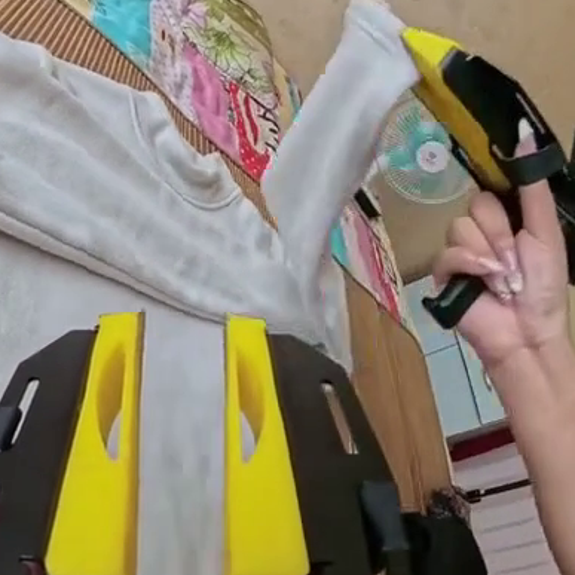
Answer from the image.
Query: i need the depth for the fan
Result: Its depth is about 142.9 centimetres.
